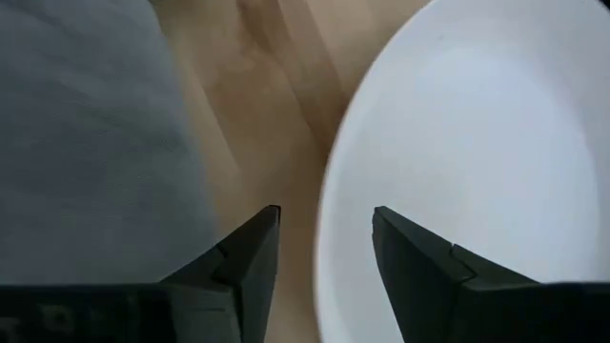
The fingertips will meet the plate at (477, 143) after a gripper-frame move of 90 millimetres right, 8 millimetres up and 78 millimetres forward.
